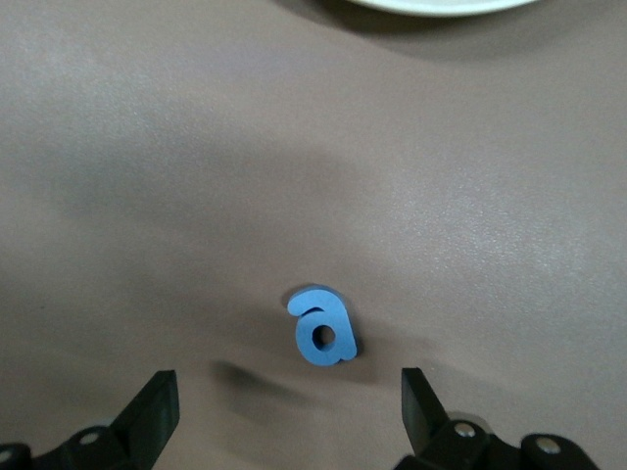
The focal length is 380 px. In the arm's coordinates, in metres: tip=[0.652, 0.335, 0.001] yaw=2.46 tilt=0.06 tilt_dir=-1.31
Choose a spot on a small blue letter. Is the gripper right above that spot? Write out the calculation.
Small blue letter: pixel (318, 305)
Spot straight below the gripper: (291, 369)
Gap right in the image ≈ 0.013 m
Gap up in the image ≈ 0.030 m
Image right, in the arm's axes = (cos(yaw), sin(yaw)) = (cos(2.46), sin(2.46)) = (-0.777, 0.630)
Image up, in the arm's axes = (-sin(yaw), cos(yaw)) = (-0.630, -0.777)
Move = gap right × image right + gap up × image up = 0.013 × (-0.777, 0.630) + 0.030 × (-0.630, -0.777) = (-0.029, -0.015) m
New position = tip + move = (0.652, 0.335) + (-0.029, -0.015) = (0.623, 0.320) m
Distance to move = √((-0.029)² + (-0.015)²) = 0.033 m
Lined up (within 0.02 m)? 0.033 ≥ 0.02, so no
